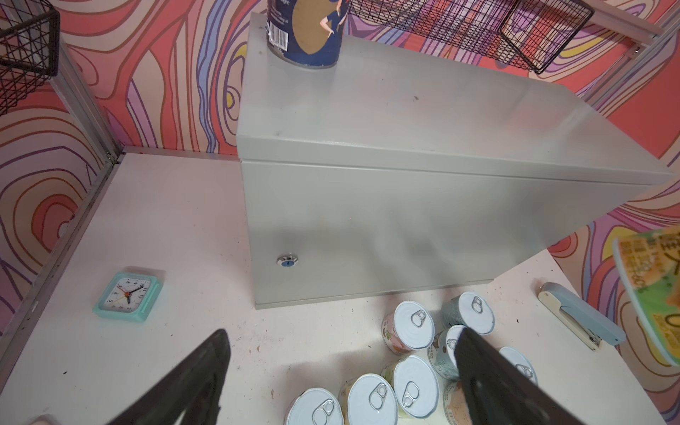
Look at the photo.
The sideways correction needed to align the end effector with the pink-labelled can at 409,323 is 4.7in to the right.
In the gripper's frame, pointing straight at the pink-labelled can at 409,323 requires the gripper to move down.
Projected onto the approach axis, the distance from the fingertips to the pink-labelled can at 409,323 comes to 8.7in.
